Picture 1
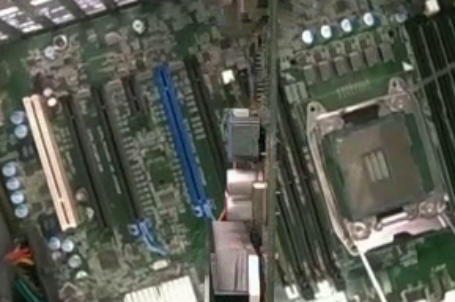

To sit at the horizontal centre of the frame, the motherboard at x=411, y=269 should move left.
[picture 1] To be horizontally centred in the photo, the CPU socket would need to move left.
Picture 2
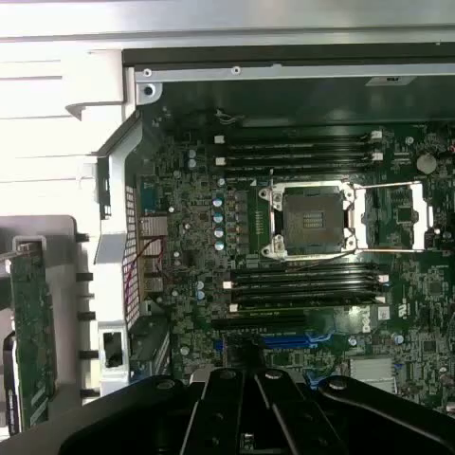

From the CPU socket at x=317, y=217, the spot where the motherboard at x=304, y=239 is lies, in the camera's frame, 0.012 meters to the left, 0.021 meters down and 0.000 meters forward.
